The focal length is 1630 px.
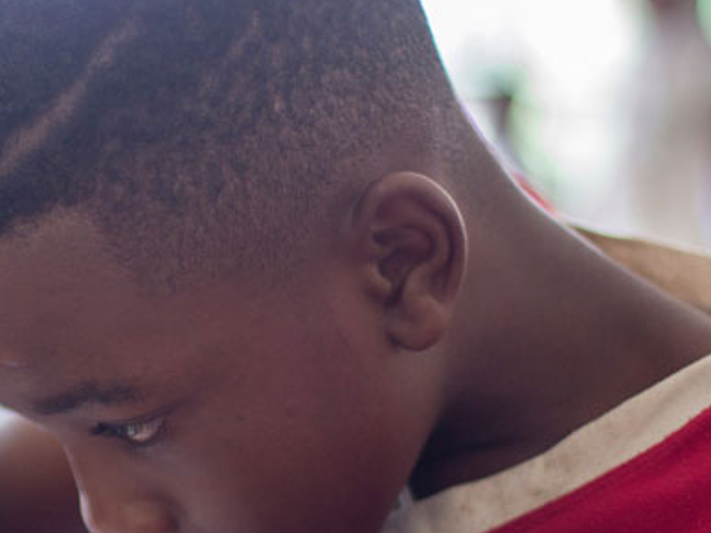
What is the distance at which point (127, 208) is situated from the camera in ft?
2.40

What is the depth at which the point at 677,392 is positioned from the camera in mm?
839

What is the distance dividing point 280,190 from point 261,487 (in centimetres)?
14

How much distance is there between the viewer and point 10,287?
735 mm

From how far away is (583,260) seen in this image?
90 cm

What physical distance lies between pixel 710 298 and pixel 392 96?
27cm

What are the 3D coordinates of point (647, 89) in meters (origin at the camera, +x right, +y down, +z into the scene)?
(0.70, -0.44, 4.26)

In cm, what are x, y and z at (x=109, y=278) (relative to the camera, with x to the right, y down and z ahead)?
(-11, 1, 74)

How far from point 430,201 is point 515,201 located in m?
0.12

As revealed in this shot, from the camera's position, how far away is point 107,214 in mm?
731

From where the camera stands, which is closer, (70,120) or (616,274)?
(70,120)

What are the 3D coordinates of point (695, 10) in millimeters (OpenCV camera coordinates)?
(804, -620, 4196)

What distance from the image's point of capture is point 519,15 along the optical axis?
6020 millimetres

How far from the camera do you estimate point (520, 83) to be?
19.7 ft

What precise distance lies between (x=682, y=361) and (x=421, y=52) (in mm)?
207

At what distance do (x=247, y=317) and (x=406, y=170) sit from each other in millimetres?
115

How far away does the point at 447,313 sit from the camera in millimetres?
810

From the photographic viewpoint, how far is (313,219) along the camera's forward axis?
2.55ft

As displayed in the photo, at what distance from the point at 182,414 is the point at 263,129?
14cm
